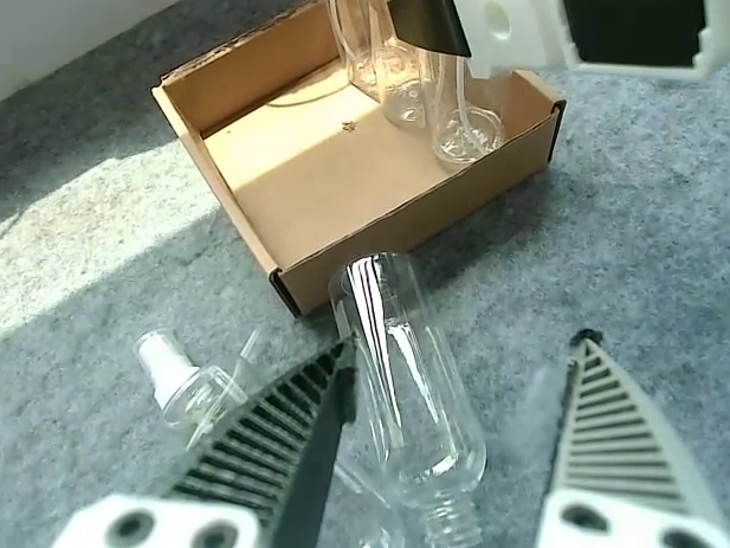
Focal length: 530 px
The scene depth at the thin dip tube at (246, 352) is 25 cm.
Point (55, 103) and the shallow brown cardboard box at (228, 95) are 14 cm apart.
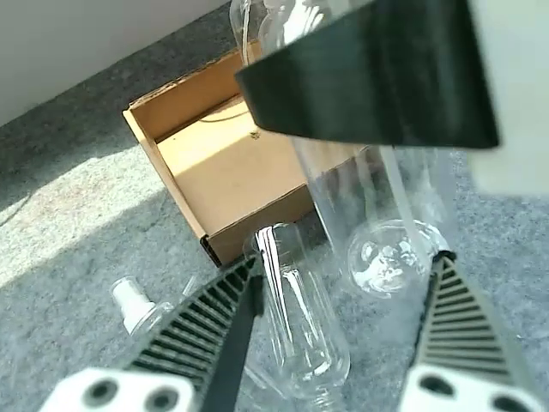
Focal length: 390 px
The scene depth at point (22, 251) is 30 cm.
The carpet at (69, 215) and point (279, 284) are 18 cm apart.
